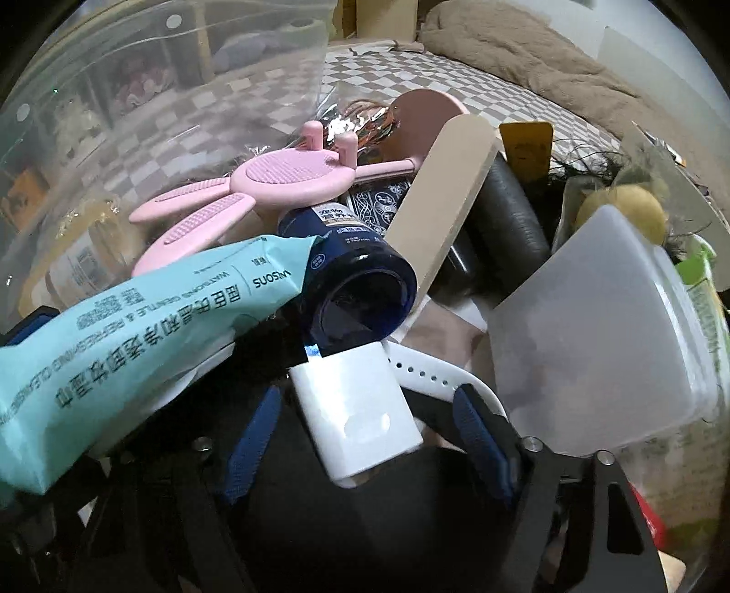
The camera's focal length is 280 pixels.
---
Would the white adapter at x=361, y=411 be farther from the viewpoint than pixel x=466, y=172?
no
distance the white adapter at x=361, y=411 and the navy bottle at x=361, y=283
5.0 centimetres
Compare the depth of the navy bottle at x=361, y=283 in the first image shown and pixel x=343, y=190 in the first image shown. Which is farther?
pixel x=343, y=190 in the first image shown
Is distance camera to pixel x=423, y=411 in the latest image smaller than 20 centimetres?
yes
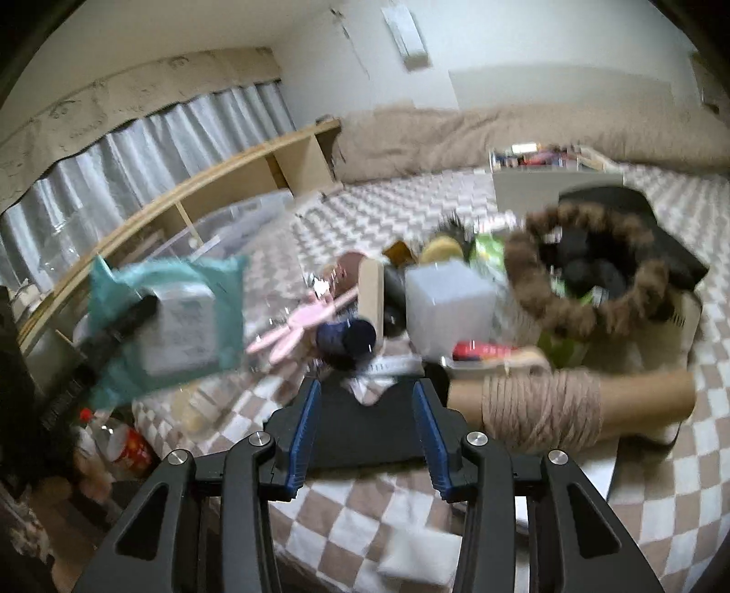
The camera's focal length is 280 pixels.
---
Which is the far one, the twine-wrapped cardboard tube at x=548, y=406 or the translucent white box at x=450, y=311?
the translucent white box
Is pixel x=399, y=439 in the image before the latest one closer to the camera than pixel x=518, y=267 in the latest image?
yes
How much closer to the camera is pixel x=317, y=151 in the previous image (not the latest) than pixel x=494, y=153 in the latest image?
44.1 centimetres
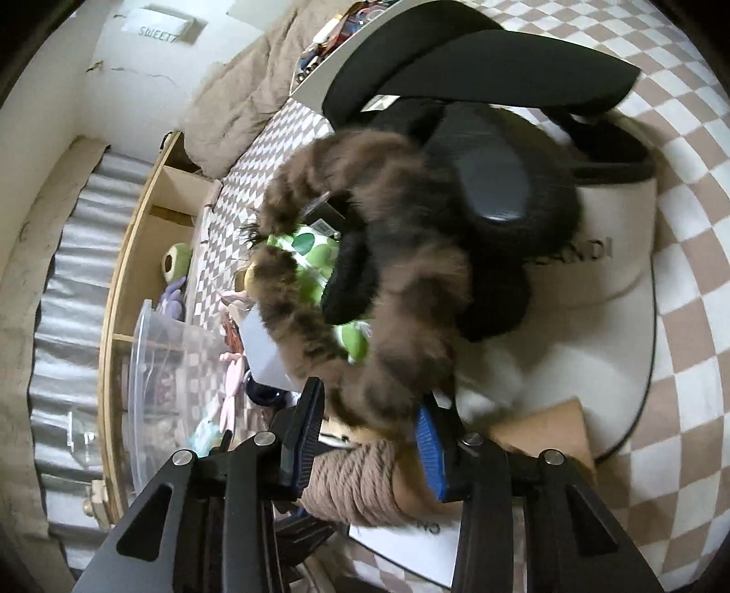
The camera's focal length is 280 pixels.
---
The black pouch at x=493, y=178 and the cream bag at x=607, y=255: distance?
6.9 centimetres
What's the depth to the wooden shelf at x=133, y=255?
70.1 centimetres
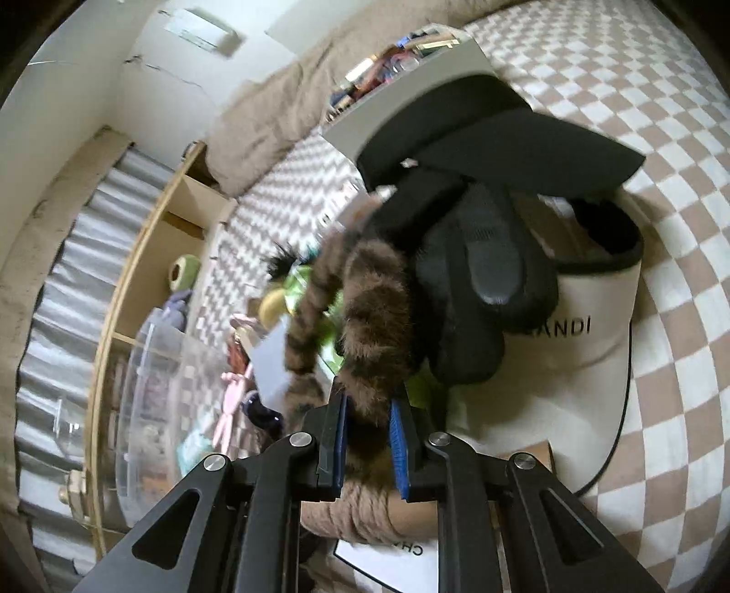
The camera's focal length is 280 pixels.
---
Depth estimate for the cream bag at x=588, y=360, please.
12.0 centimetres
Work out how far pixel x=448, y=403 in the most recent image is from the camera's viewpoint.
18.6 centimetres
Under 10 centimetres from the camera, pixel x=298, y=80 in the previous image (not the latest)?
no
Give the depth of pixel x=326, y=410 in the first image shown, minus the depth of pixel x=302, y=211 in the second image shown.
-84.4 centimetres
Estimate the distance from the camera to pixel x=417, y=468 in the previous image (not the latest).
11.7 centimetres
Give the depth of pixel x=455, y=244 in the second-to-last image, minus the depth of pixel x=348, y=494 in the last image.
-7.5 centimetres
